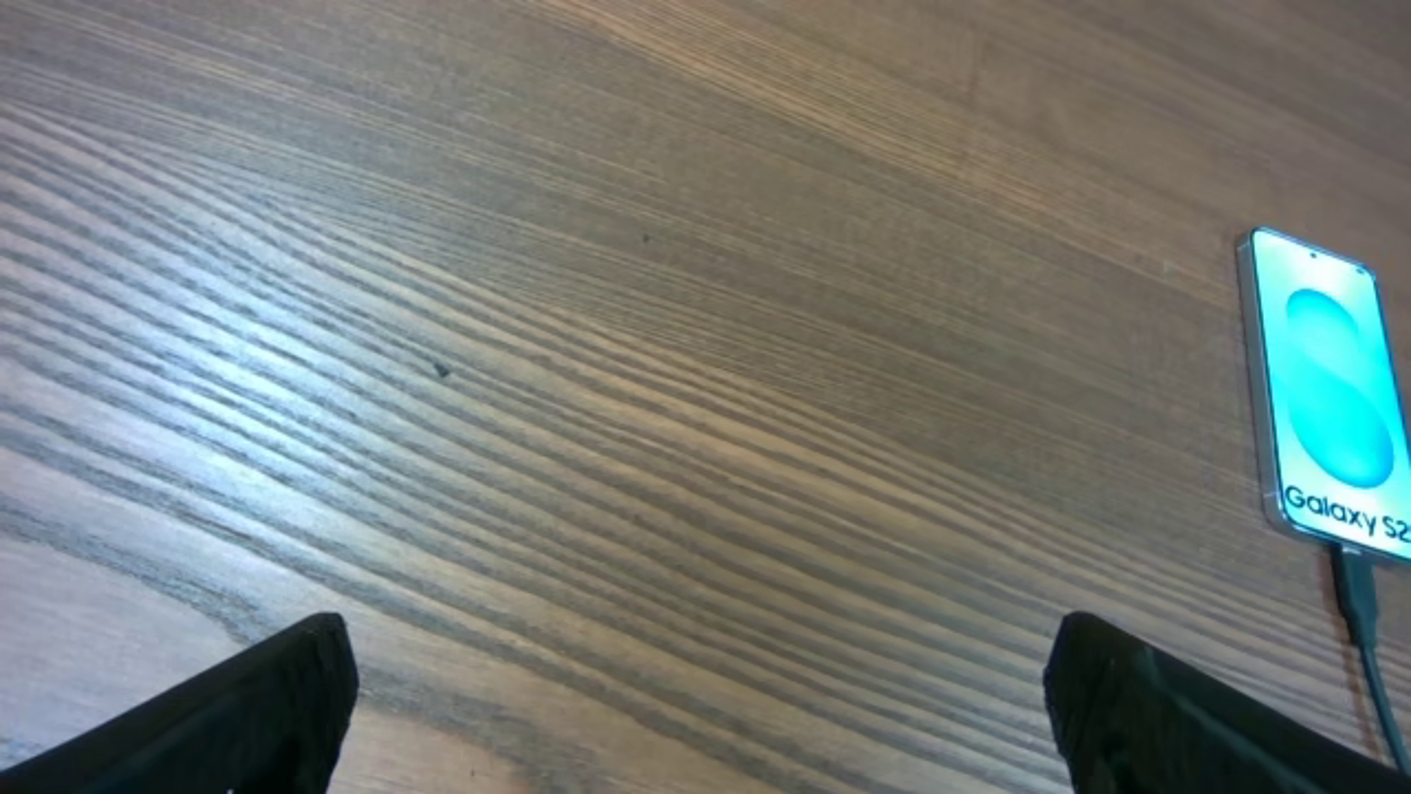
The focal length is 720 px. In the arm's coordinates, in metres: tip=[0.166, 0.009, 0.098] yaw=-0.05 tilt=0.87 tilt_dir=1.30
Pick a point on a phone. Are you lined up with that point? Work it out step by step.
Phone: pixel (1330, 428)
Where the gripper would land if it went straight down: (602, 669)
Error right in the picture ≈ 0.294 m
Error up in the picture ≈ 0.095 m
Picture right, in the arm's axes = (cos(yaw), sin(yaw)) = (cos(-0.05), sin(-0.05)) = (0.999, -0.050)
Picture up, in the arm's axes = (-sin(yaw), cos(yaw)) = (0.050, 0.999)
Move = error right × picture right + error up × picture up = 0.294 × (0.999, -0.050) + 0.095 × (0.050, 0.999) = (0.298, 0.080) m
New position = tip + move = (0.166, 0.009) + (0.298, 0.080) = (0.464, 0.089) m
Length of the move = √(0.298² + 0.080²) = 0.309 m
Lined up (within 0.02 m)? 0.309 ≥ 0.02, so no
